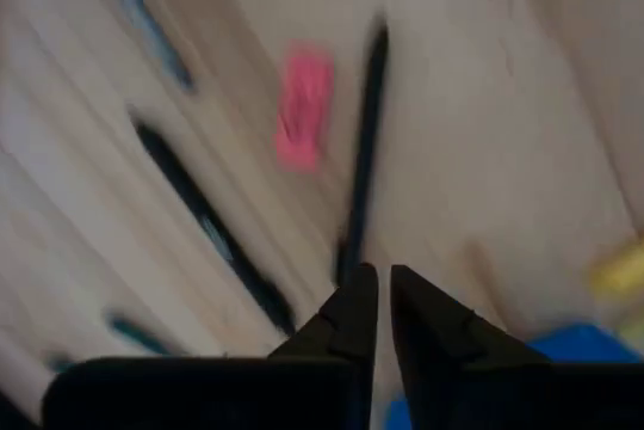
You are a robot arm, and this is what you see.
| the pink eraser near column 307, row 94 alignment move from the gripper's centerline | 1 inch left, 2 inches up |
| Euclidean distance to the black pen near column 266, row 294 from fingertips | 5 inches |
| the pink eraser near column 307, row 94 observed depth | 7 inches |
